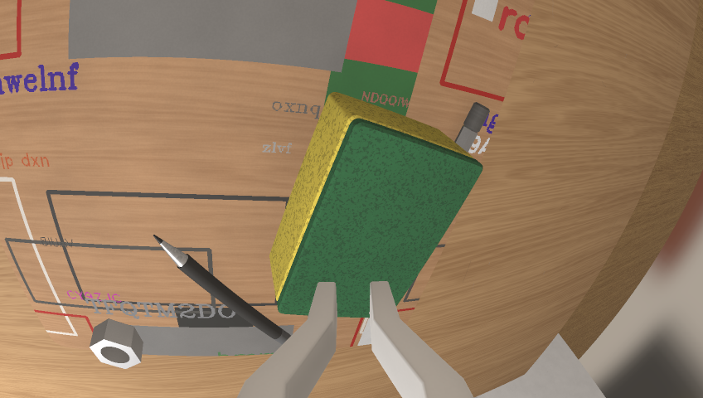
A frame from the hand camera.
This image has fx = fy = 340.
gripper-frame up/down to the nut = down by 62 mm
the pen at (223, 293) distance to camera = 174 mm
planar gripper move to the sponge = right by 5 mm; up by 31 mm
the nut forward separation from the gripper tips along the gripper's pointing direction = 17 mm
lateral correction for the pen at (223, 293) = left
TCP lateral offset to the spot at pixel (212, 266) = left by 76 mm
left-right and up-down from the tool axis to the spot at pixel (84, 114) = left by 113 mm; up by 73 mm
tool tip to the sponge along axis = 16 mm
